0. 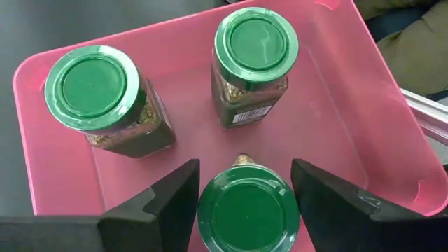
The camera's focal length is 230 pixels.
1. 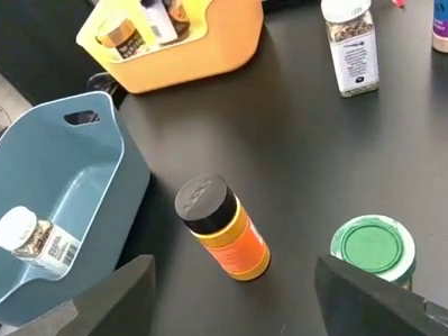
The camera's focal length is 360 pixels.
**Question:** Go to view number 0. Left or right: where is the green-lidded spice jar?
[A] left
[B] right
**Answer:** [A]

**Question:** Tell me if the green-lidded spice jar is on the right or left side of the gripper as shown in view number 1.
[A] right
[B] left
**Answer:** [A]

